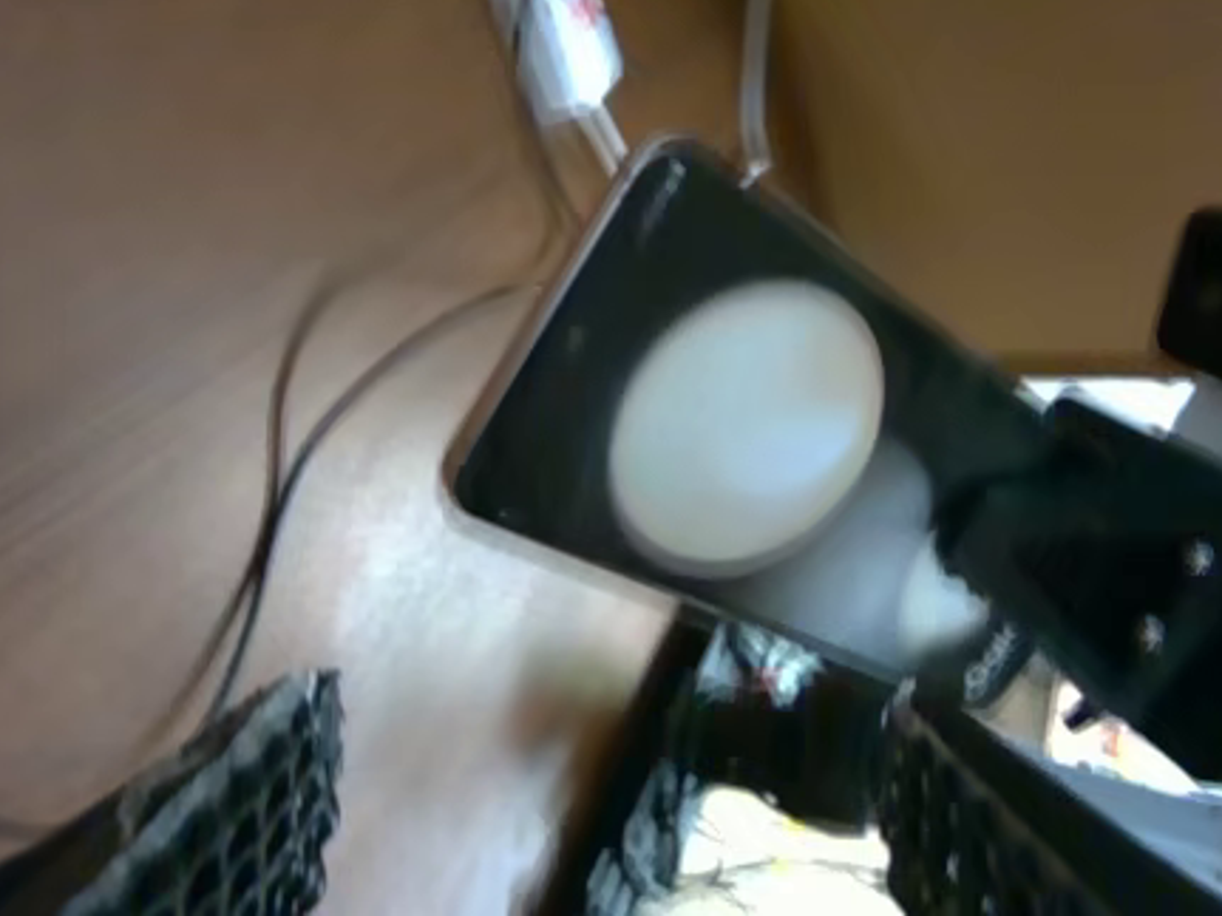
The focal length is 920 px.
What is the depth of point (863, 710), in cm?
51.8
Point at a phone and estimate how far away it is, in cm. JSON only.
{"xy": [798, 489], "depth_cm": 17.8}
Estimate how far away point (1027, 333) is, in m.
0.888
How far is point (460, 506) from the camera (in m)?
0.153
